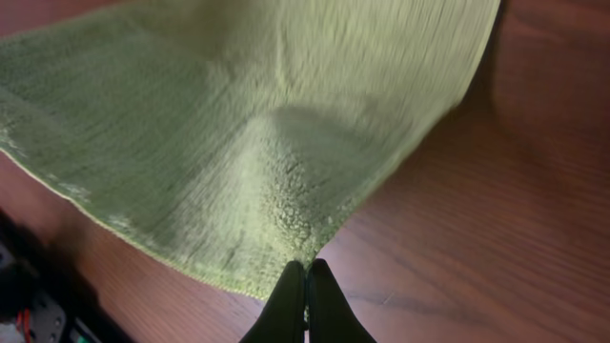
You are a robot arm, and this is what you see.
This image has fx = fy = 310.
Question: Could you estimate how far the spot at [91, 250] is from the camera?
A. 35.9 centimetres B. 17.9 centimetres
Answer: A.

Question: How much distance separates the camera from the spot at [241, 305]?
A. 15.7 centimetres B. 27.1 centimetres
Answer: B.

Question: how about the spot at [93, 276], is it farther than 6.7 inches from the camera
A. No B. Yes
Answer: B.

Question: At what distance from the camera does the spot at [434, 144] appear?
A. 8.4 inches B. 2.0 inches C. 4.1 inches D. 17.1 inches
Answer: A.

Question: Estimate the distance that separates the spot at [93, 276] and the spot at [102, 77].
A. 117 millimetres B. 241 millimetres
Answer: B.

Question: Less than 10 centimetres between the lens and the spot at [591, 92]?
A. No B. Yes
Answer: A.

